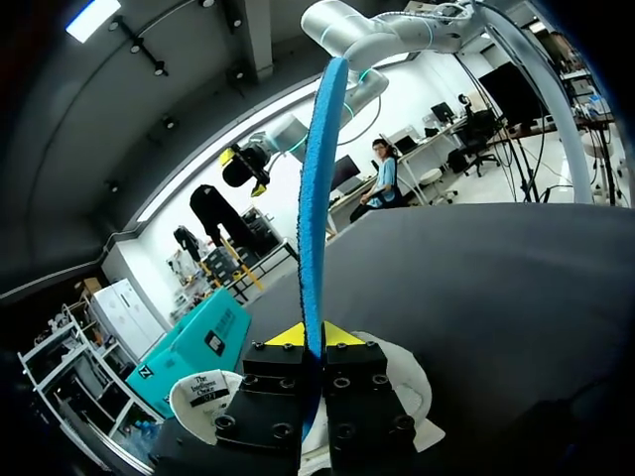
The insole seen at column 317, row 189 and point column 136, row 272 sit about 3.94 metres from each other.
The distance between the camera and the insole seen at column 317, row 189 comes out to 0.07 metres.
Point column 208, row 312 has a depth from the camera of 0.50 metres.
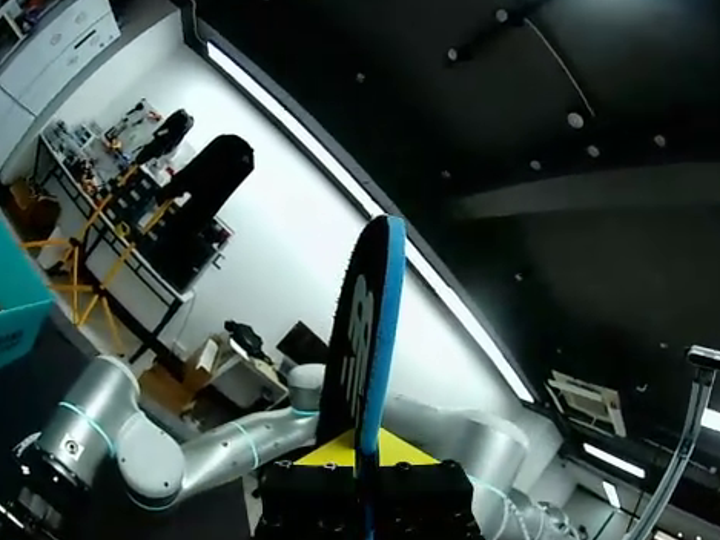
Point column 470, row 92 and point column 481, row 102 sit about 0.11 metres from each other.
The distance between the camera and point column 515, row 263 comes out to 3.19 metres.
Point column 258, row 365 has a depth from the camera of 2.49 metres.
